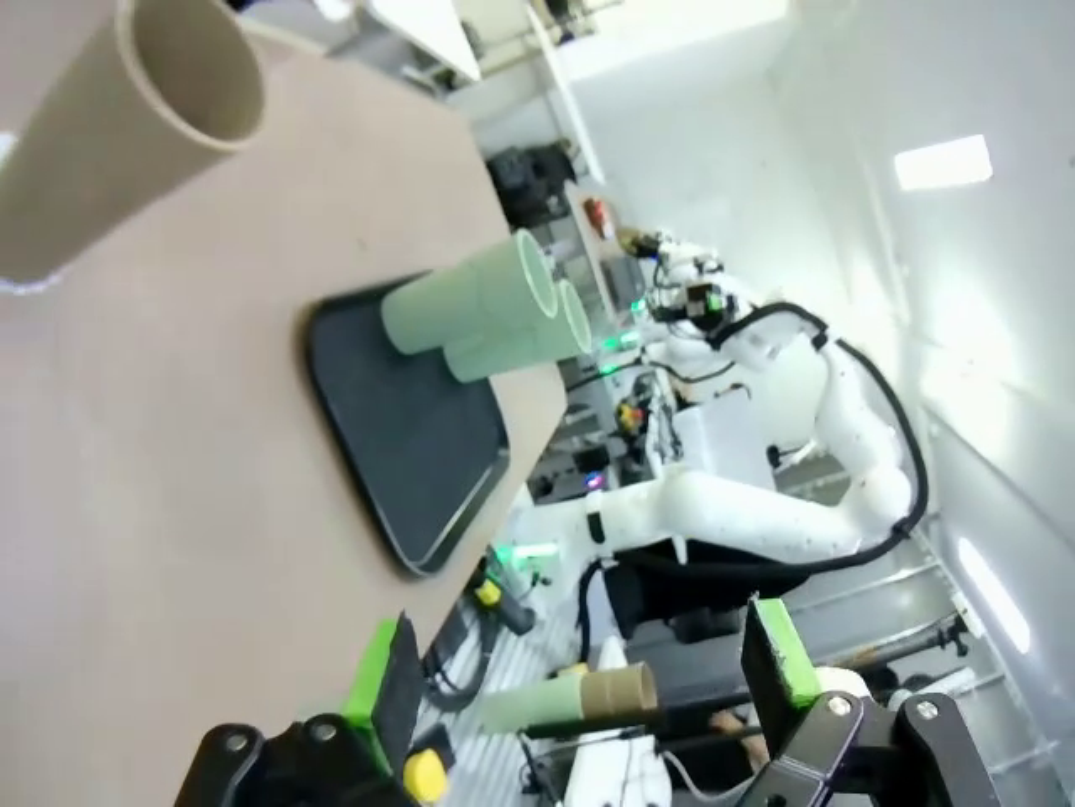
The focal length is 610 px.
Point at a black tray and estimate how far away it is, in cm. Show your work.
Pixel: (420, 436)
Edges: (361, 290), (463, 532)
Size in pixels = sqrt((463 - 361)**2 + (532 - 290)**2) = 263 px
Real size ~ 26.1 cm
Distance = focal length * real size / size in pixels = 610 * 26.1 / 263 = 60.5 cm
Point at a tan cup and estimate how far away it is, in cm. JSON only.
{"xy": [106, 168], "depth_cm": 18.0}
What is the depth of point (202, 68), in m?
0.218
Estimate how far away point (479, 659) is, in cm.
87.3
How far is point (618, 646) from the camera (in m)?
1.327
